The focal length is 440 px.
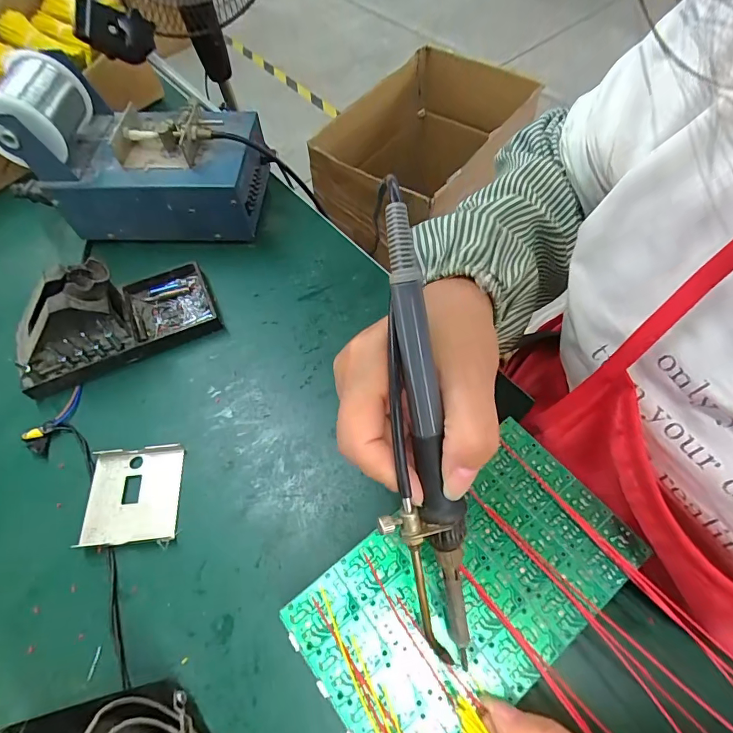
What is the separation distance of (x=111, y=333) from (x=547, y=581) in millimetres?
360

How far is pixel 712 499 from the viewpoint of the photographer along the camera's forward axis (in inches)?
8.59

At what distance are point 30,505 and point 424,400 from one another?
0.33m

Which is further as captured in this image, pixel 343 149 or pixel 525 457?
pixel 343 149

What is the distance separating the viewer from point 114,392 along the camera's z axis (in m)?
0.37

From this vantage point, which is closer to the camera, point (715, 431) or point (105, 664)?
point (715, 431)

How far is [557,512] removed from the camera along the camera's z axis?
0.820ft

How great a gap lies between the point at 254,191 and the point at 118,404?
0.24 metres

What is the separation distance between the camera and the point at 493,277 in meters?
0.23

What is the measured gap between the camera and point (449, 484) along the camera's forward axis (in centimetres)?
18.3

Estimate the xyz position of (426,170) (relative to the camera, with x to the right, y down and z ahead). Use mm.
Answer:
(162, -523, 1166)

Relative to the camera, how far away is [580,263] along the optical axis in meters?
0.25

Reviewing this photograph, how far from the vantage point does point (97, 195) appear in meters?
0.41

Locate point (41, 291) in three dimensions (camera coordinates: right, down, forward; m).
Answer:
(-0.256, -0.059, 0.343)

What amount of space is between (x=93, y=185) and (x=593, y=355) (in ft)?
1.46

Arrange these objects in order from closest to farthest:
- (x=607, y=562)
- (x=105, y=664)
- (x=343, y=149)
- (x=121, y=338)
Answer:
(x=607, y=562) → (x=105, y=664) → (x=121, y=338) → (x=343, y=149)

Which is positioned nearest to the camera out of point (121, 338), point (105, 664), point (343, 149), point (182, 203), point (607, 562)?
point (607, 562)

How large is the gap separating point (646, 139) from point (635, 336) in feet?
0.37

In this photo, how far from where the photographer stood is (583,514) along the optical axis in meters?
0.25

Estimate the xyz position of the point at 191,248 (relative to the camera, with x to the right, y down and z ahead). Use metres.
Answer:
(-0.185, -0.124, 0.459)

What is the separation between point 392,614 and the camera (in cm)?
23.0

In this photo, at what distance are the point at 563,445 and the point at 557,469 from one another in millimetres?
18

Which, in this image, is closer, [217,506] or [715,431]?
[715,431]
